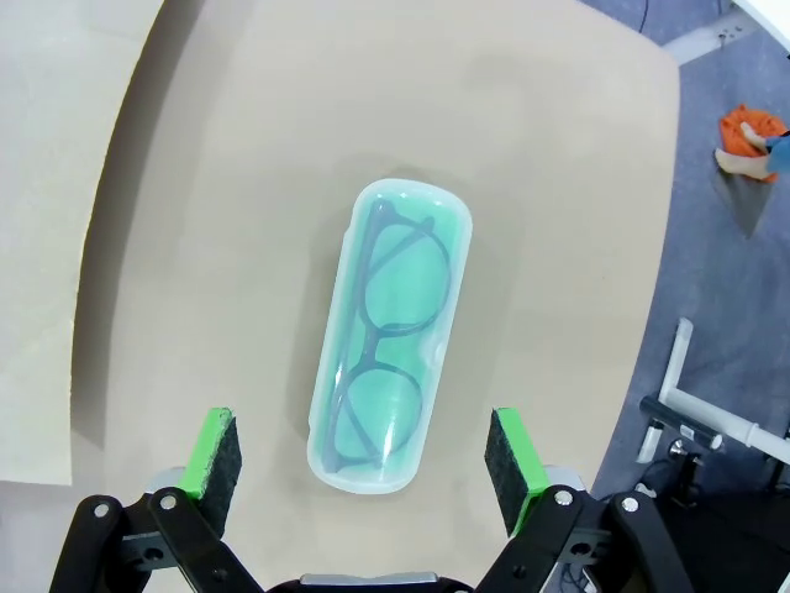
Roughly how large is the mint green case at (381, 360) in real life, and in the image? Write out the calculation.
Physical size ~ 16.6 cm
Edges: (354, 492), (418, 181)
Apparent size = sqrt((418 - 354)**2 + (492 - 181)**2) = 318 px
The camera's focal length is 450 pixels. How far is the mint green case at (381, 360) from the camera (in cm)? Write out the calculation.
Distance from the camera = focal length * physical size / apparent size = 450 * 16.6 / 318 = 23.5 cm
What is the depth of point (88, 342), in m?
0.221
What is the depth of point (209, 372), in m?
0.233
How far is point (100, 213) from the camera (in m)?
0.214
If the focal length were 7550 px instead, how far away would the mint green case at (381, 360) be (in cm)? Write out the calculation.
Distance from the camera = focal length * physical size / apparent size = 7550 * 16.6 / 318 = 394.1 cm
